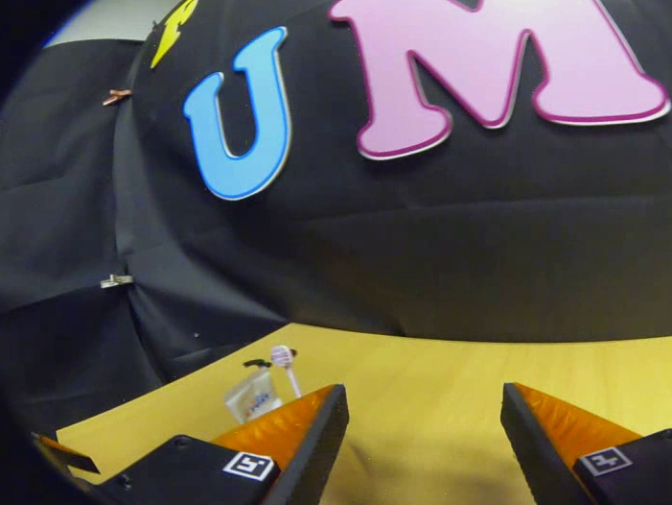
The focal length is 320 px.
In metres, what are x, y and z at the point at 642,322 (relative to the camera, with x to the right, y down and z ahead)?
(0.383, 0.105, 0.238)

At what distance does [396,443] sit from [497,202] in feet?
1.075

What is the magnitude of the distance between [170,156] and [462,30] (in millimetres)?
727

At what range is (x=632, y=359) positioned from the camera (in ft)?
0.747

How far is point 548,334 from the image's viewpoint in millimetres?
343

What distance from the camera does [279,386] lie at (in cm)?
46.4

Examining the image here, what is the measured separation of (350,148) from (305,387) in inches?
15.84

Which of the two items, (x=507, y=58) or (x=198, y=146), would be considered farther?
(x=198, y=146)

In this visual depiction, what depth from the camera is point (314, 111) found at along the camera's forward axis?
39.8 centimetres

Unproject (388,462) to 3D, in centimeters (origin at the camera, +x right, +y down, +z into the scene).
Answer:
(3.7, 23.9, 24.2)

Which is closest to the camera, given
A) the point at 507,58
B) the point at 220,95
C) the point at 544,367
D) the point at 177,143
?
the point at 507,58

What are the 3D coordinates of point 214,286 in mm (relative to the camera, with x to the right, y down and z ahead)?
(-331, 99, 782)

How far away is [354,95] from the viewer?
353 millimetres

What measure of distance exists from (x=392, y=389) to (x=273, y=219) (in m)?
0.377

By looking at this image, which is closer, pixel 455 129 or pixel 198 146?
pixel 455 129

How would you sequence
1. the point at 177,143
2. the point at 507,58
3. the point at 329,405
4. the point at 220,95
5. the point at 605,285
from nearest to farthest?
1. the point at 329,405
2. the point at 507,58
3. the point at 605,285
4. the point at 220,95
5. the point at 177,143

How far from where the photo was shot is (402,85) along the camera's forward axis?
0.311 meters

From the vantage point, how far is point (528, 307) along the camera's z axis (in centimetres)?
34.7

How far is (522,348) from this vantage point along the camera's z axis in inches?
14.64

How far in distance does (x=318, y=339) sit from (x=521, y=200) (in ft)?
1.607

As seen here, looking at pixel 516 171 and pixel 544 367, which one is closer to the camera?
pixel 516 171

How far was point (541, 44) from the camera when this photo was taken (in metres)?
0.197

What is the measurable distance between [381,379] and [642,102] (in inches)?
20.71
